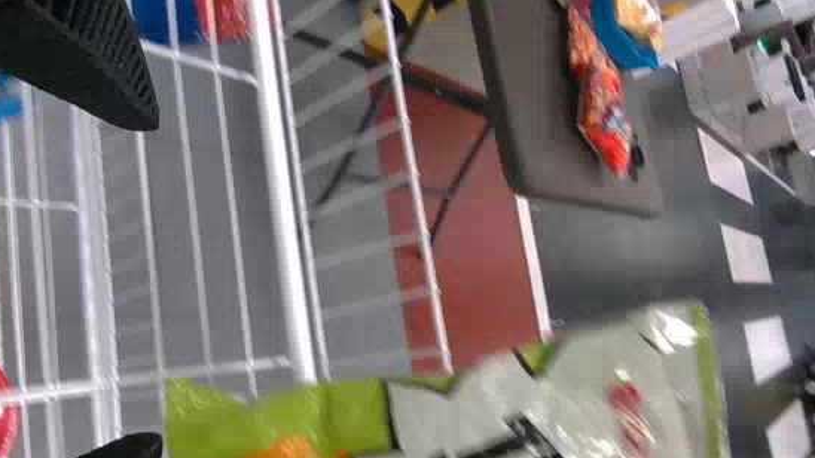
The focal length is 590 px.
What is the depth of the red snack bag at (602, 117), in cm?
118.6
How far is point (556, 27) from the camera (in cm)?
118.2
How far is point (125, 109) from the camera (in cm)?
14.2
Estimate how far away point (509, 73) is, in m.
1.005
